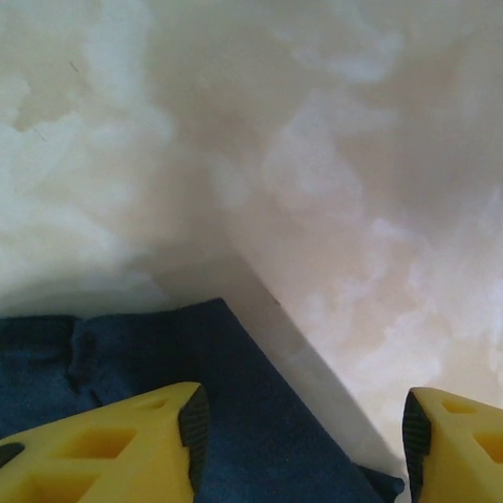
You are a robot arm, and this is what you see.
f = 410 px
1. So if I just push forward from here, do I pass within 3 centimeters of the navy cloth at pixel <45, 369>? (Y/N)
N.
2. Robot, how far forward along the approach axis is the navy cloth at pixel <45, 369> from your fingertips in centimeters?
0.8
